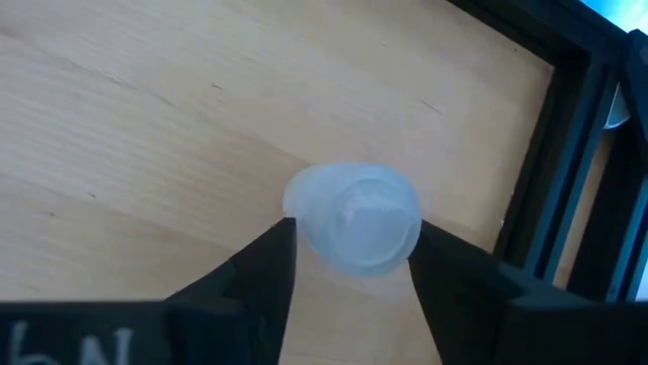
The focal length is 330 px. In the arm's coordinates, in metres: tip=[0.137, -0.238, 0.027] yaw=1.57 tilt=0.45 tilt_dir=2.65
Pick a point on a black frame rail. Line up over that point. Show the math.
Black frame rail: pixel (552, 152)
Going straight down, the gripper lands at: (355, 239)
Error right in the image ~ 0.115 m
Error up in the image ~ 0.036 m
Image right, in the arm's axes = (cos(yaw), sin(yaw)) = (cos(1.57), sin(1.57)) = (0.001, 1.000)
Image up, in the arm's axes = (-sin(yaw), cos(yaw)) = (-1.000, 0.001)
Move = error right * image right + error up * image up = 0.115 * (0.001, 1.000) + 0.036 * (-1.000, 0.001) = (-0.036, 0.115) m
Goal = tip + move = (0.137, -0.238) + (-0.036, 0.115) = (0.101, -0.123) m
Length of the move = sqrt((-0.036)**2 + 0.115**2) = 0.121 m
Lined up to begin with (within 0.02 m)? 0.121 >= 0.02, so no
